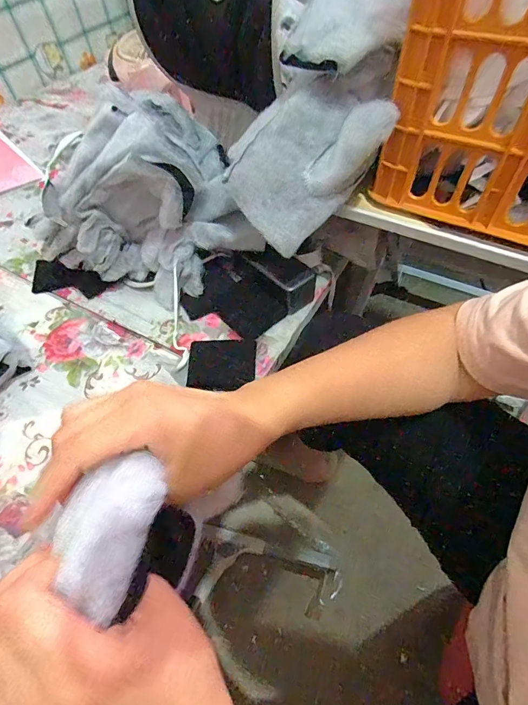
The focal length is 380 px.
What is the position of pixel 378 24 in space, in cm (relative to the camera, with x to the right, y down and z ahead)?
(10.7, -30.7, 35.7)

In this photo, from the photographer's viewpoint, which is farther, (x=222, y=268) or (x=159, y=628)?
(x=222, y=268)

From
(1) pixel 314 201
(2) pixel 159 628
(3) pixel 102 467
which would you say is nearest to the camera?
(2) pixel 159 628

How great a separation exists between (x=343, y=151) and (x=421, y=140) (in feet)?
0.246

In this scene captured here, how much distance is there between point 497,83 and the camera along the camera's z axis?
1.035 feet

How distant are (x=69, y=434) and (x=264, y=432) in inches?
4.30

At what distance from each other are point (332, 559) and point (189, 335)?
0.493m

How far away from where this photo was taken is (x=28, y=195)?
0.699 metres

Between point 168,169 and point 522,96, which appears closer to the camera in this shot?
point 522,96

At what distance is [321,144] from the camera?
1.294 feet

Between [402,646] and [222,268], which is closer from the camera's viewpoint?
[222,268]

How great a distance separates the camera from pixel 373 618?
636 mm

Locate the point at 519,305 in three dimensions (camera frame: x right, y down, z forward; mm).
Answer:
(183, -33, 271)

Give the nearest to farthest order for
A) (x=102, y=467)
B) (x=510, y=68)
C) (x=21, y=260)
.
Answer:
(x=102, y=467), (x=510, y=68), (x=21, y=260)

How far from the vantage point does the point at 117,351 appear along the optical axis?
491 millimetres

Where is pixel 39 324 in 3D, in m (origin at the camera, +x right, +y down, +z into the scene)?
(-0.311, -0.039, 0.523)

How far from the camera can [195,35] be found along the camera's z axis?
55.8cm

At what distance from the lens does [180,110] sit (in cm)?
48.9

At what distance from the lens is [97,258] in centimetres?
49.7

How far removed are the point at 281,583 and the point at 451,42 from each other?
761mm

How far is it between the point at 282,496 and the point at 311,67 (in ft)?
2.230

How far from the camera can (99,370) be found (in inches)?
18.68

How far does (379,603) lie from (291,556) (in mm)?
165
